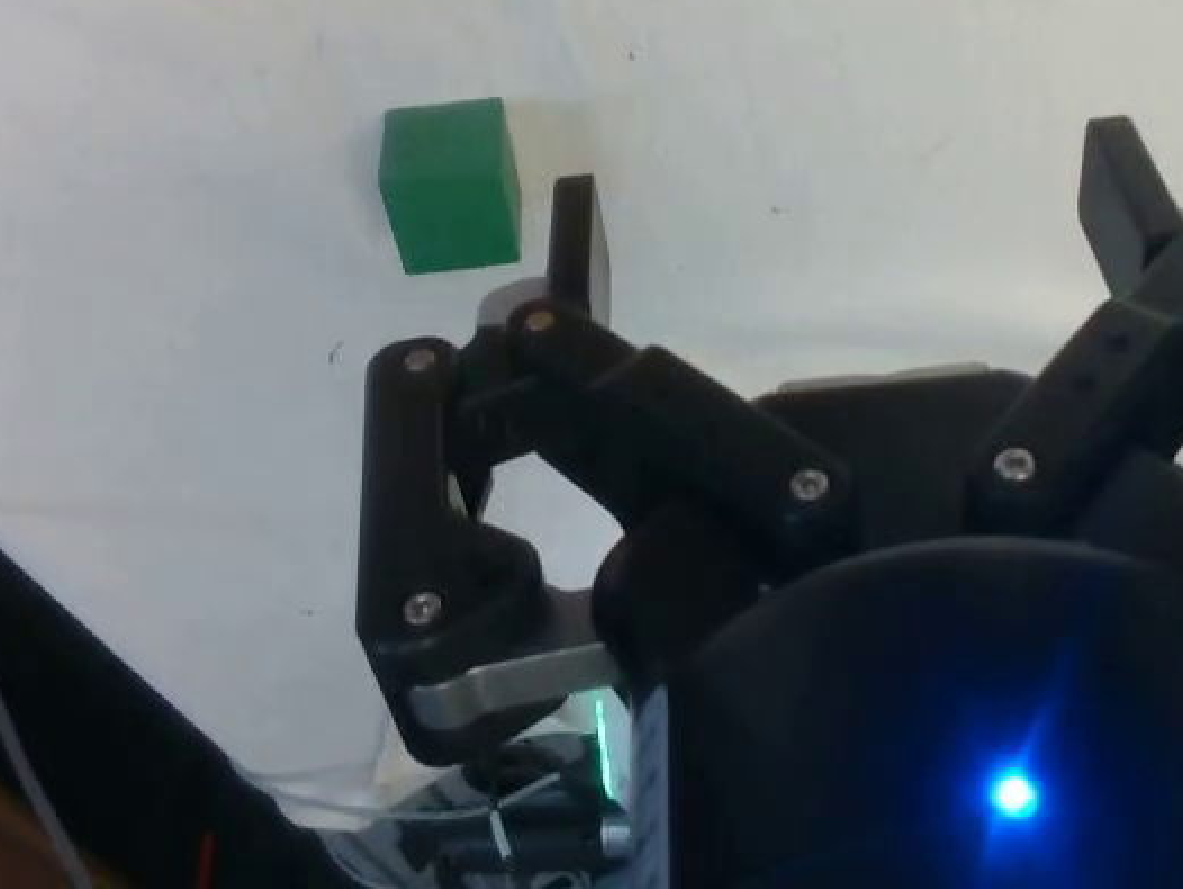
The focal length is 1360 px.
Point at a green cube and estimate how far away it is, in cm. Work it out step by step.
Location: (446, 163)
Opposite edges: (440, 106), (458, 270)
Apparent size = √((458 − 440)² + (270 − 106)²) = 165 px
Actual size ≈ 6.7 cm
Distance = focal length × actual size ÷ apparent size = 1360 × 6.7 ÷ 165 = 55.2 cm
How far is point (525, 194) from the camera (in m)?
0.606
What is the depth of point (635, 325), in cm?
66.5
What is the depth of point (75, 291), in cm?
62.5
